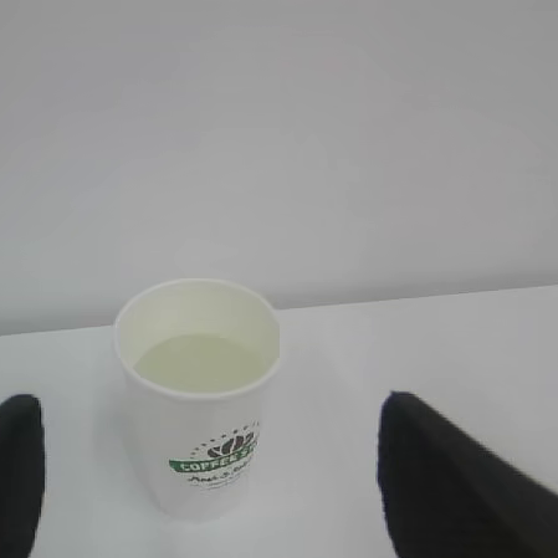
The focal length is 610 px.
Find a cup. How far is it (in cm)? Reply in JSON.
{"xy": [198, 398], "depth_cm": 26.7}
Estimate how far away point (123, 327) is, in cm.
30.8
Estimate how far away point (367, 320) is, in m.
0.493
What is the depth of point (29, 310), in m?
0.490
